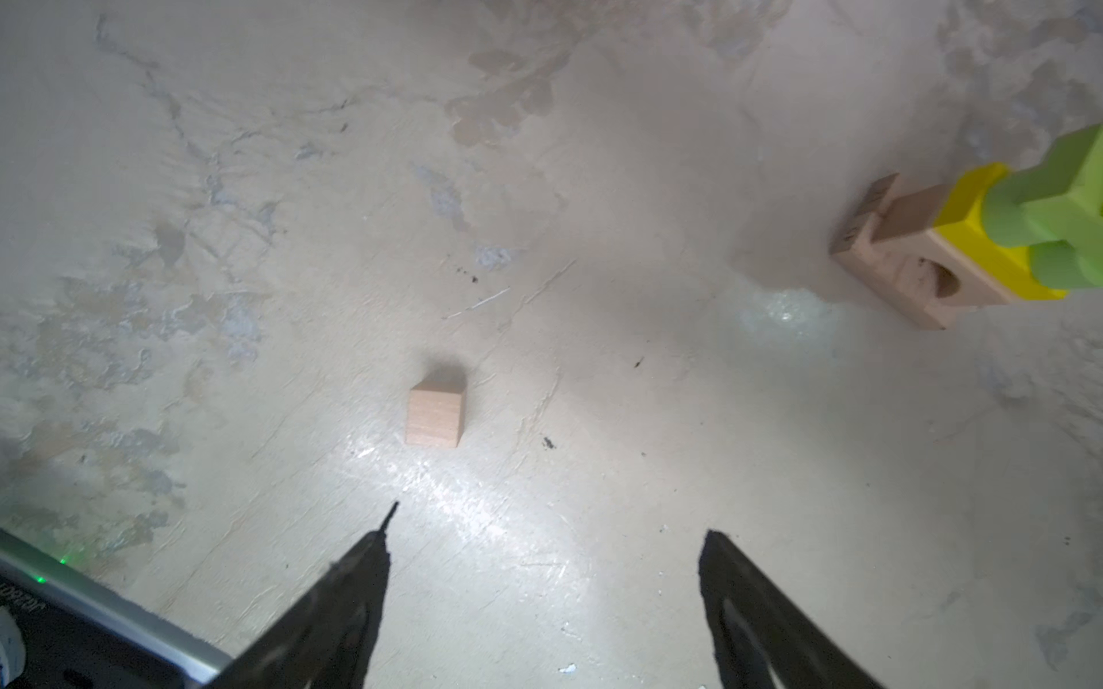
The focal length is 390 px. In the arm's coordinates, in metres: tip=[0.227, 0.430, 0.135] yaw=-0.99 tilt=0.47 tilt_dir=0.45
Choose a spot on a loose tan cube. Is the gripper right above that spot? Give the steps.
Loose tan cube: pixel (435, 418)
Spot straight below the gripper: (526, 435)
Offset right in the image ~ -0.044 m
Offset up in the image ~ 0.015 m
Image right, in the arm's axes = (cos(yaw), sin(yaw)) = (cos(-0.99), sin(-0.99)) = (0.549, -0.836)
Image up, in the arm's axes = (-sin(yaw), cos(yaw)) = (0.836, 0.549)
Move = offset right * image right + offset up * image up = -0.044 * (0.549, -0.836) + 0.015 * (0.836, 0.549) = (-0.012, 0.045) m
New position = tip + move = (0.227, 0.430) + (-0.012, 0.045) = (0.215, 0.475) m
Distance to move = sqrt((-0.012)**2 + 0.045**2) = 0.047 m
Lined up (within 0.02 m)? 0.047 >= 0.02, so no
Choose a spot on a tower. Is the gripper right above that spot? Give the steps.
Tower: pixel (955, 250)
Spot straight below the gripper: (526, 435)
Offset right in the image ~ 0.204 m
Offset up in the image ~ 0.089 m
Image right, in the arm's axes = (cos(yaw), sin(yaw)) = (cos(-0.99), sin(-0.99)) = (0.549, -0.836)
Image up, in the arm's axes = (-sin(yaw), cos(yaw)) = (0.836, 0.549)
Move = offset right * image right + offset up * image up = 0.204 * (0.549, -0.836) + 0.089 * (0.836, 0.549) = (0.186, -0.122) m
New position = tip + move = (0.227, 0.430) + (0.186, -0.122) = (0.413, 0.308) m
Distance to move = sqrt(0.186**2 + (-0.122)**2) = 0.222 m
Lined up (within 0.02 m)? 0.222 >= 0.02, so no
